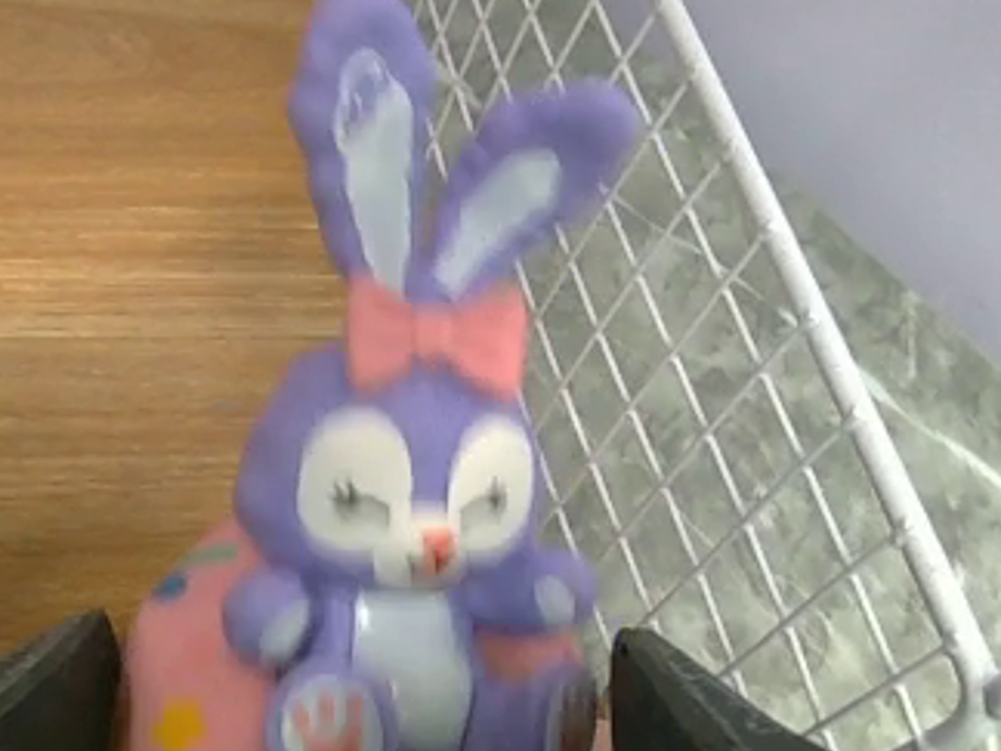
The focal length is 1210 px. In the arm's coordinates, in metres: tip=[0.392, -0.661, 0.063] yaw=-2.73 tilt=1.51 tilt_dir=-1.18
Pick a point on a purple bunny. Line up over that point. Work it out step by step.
Purple bunny: pixel (406, 594)
Going straight down, the gripper lands at: (358, 652)
Offset right in the picture ≈ -0.002 m
Offset up in the picture ≈ -0.004 m
Picture right, in the arm's axes = (cos(yaw), sin(yaw)) = (cos(-2.73), sin(-2.73)) = (-0.916, -0.400)
Picture up, in the arm's axes = (-sin(yaw), cos(yaw)) = (0.400, -0.916)
Move = offset right × picture right + offset up × picture up = -0.002 × (-0.916, -0.400) + (-0.004) × (0.400, -0.916) = (0.000, 0.004) m
Target = tip + move = (0.392, -0.661) + (0.000, 0.004) = (0.392, -0.657) m
Distance to move = √(0.000² + 0.004²) = 0.004 m
Lined up already (within 0.02 m)? 0.004 < 0.02, so yes
